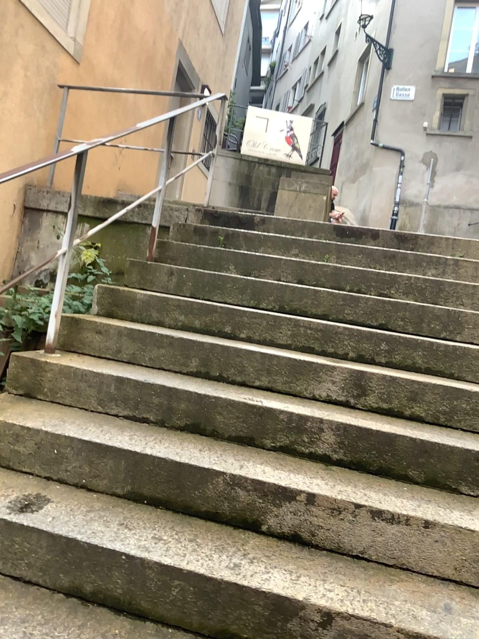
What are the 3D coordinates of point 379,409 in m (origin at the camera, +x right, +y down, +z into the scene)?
(0.57, 0.39, 2.16)

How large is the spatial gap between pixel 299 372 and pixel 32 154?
3150 millimetres

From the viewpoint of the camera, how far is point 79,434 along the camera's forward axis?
1.79 m

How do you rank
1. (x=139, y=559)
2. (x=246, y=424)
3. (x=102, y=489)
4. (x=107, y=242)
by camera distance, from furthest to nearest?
1. (x=107, y=242)
2. (x=246, y=424)
3. (x=102, y=489)
4. (x=139, y=559)

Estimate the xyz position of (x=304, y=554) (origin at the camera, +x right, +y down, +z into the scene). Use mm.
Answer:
(191, 702, 1545)

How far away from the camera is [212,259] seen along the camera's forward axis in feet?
10.9

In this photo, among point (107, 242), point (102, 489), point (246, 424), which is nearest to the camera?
point (102, 489)

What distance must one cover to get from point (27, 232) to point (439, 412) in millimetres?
3447

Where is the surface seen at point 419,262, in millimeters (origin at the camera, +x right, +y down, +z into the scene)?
(1142, -319, 3365)

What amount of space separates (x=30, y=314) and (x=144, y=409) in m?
1.21

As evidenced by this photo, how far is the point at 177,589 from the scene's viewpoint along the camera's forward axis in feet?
4.54

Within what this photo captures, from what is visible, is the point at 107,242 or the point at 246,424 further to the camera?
the point at 107,242

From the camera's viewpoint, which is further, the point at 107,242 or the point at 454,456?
the point at 107,242

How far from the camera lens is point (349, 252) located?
3457 millimetres

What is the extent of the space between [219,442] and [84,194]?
11.7 ft

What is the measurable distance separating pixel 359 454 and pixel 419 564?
1.42 ft

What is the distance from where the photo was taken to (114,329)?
2.47m

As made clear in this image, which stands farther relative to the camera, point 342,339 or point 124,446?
point 342,339

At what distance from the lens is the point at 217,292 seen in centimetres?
297

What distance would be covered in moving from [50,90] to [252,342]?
3155 millimetres

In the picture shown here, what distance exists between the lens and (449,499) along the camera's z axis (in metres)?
1.71

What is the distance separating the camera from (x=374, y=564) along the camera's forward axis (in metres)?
1.57

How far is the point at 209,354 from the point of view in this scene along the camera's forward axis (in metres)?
2.38
